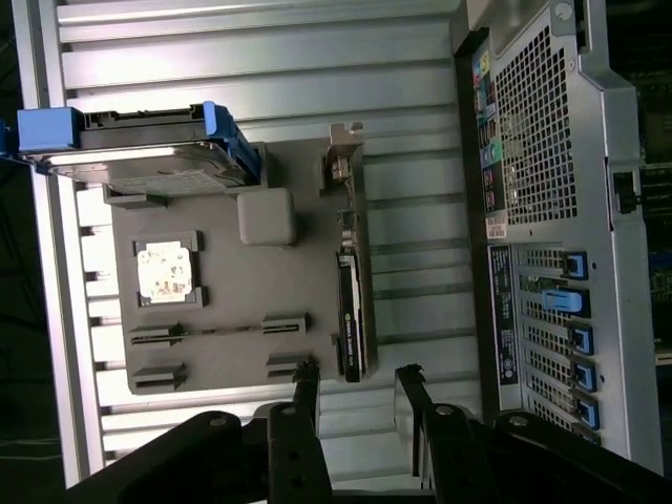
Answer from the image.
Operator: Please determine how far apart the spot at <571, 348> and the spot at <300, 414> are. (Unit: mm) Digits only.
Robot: 194
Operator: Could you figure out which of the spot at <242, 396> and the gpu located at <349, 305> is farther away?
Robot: spot at <242, 396>
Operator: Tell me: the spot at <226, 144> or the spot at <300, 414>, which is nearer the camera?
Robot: spot at <300, 414>
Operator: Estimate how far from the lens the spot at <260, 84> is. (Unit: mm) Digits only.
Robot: 358
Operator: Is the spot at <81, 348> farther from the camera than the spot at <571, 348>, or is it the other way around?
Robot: spot at <81, 348>
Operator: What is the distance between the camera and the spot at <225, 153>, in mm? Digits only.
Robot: 228
